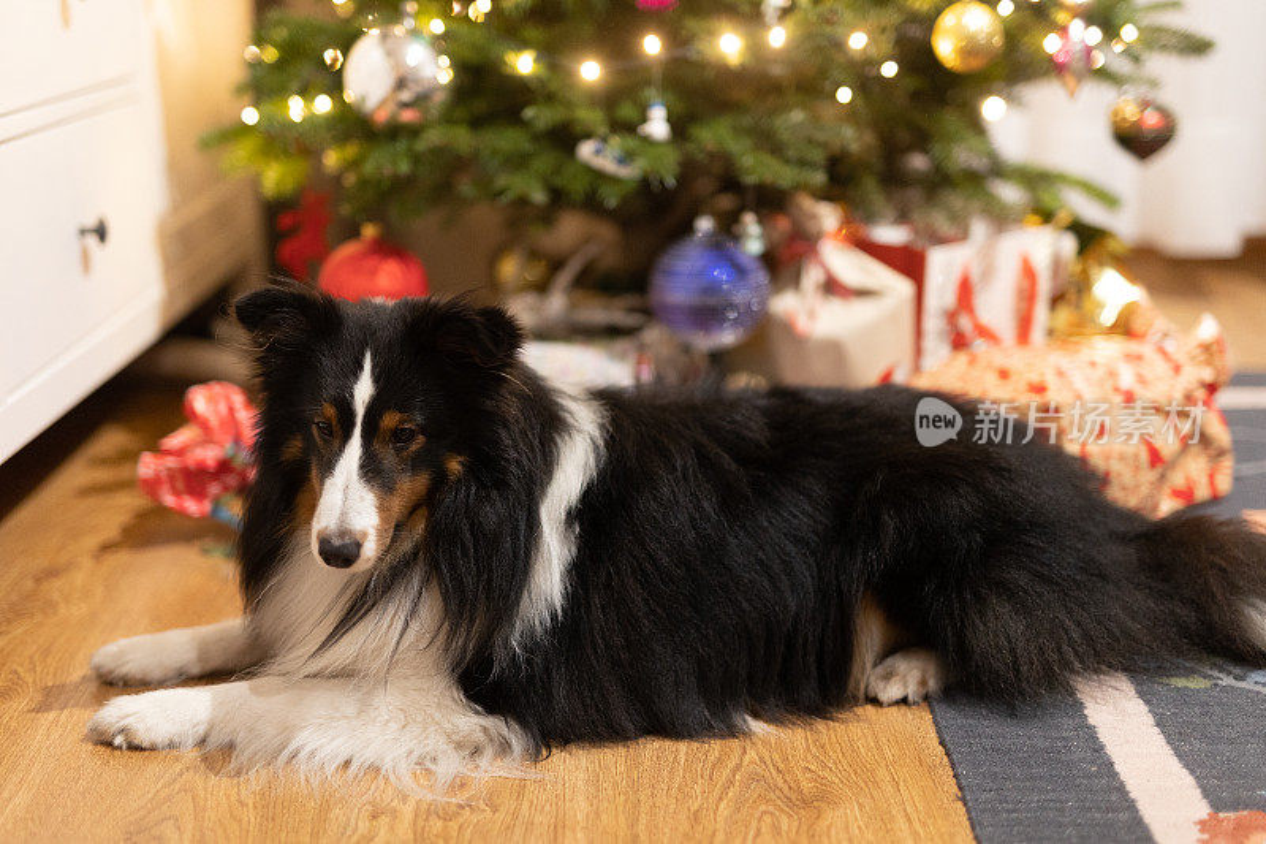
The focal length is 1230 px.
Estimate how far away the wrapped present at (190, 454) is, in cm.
283.8
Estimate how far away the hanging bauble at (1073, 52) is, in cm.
325.2
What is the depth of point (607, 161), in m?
3.19
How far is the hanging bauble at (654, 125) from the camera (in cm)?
319.3
